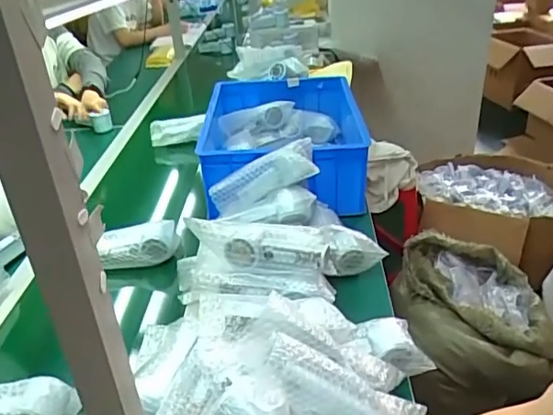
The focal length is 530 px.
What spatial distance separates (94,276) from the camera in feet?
1.416

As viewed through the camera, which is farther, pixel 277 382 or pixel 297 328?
pixel 297 328

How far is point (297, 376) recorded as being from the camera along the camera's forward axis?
1.910ft

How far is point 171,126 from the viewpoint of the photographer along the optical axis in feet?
4.685

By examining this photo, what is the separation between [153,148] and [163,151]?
0.031 meters

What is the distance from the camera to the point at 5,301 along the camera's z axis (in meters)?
0.921

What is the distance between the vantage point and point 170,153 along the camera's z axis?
1452 mm

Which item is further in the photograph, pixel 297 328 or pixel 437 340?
pixel 437 340

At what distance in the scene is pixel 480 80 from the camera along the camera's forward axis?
79.05 inches

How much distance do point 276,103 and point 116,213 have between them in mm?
645

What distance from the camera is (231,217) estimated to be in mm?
992

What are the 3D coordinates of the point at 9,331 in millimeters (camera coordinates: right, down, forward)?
(-481, 224, 961)

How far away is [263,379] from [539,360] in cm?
88.7

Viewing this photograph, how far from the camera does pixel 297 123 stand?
1308 mm

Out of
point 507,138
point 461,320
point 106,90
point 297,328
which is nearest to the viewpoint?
point 297,328

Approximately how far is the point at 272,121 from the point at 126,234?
0.463 metres

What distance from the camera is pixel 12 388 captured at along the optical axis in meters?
0.694

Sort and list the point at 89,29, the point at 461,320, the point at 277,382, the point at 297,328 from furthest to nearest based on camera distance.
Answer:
1. the point at 89,29
2. the point at 461,320
3. the point at 297,328
4. the point at 277,382

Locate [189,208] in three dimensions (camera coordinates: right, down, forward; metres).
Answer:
(-0.298, 0.005, 1.831)

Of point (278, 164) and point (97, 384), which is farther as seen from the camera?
point (278, 164)

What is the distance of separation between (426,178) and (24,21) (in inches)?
65.66

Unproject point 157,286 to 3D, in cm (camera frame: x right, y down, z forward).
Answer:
(-23.0, 15.4, 103.2)

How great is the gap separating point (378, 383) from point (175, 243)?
1.639ft
